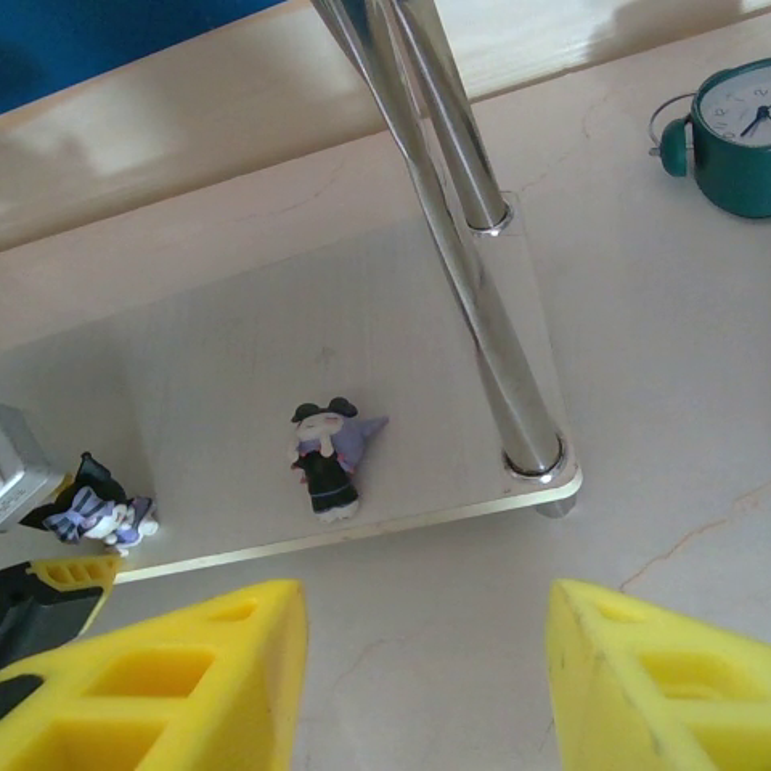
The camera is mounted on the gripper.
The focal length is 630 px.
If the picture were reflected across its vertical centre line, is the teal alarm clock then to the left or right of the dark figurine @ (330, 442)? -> left
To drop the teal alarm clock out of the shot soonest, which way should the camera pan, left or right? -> left
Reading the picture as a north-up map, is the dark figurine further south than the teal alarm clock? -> yes
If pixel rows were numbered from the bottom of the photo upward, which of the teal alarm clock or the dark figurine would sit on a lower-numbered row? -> the dark figurine
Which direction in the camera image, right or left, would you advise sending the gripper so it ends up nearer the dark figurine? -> left
